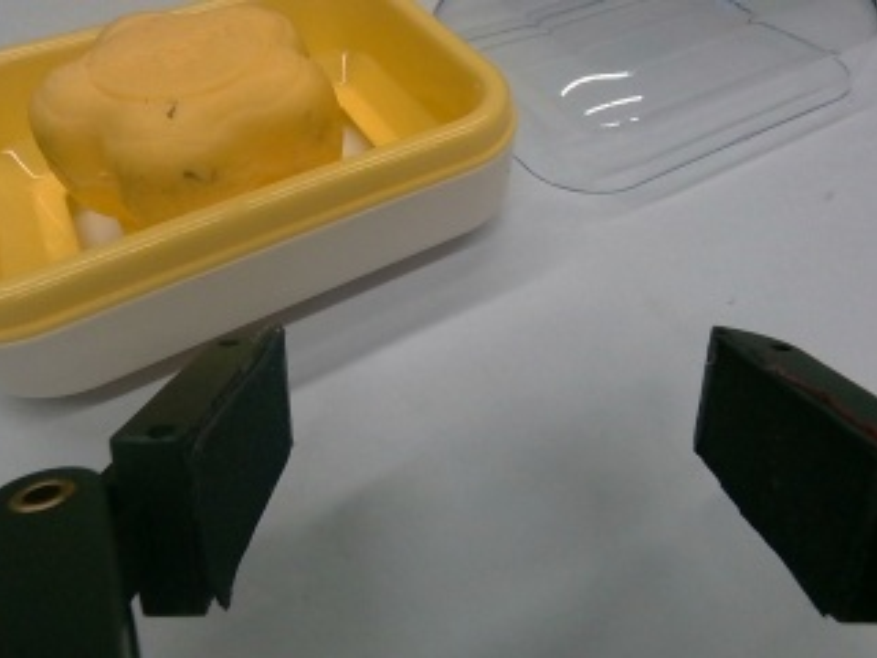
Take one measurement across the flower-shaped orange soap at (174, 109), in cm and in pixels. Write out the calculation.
True size ≈ 6.0 cm
Edge pixels: (44, 155), (313, 61)
Apparent size = √((313 - 44)² + (155 - 61)²) = 285 px
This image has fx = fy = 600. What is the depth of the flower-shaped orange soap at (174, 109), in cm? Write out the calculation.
Distance = focal length · true size / apparent size = 600 · 6.0 / 285 = 12.6 cm
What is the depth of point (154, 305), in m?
0.113
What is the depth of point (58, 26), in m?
0.232
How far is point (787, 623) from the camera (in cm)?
10.1
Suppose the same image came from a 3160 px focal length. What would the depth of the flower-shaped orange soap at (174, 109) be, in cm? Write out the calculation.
Distance = focal length · true size / apparent size = 3160 · 6.0 / 285 = 66.5 cm
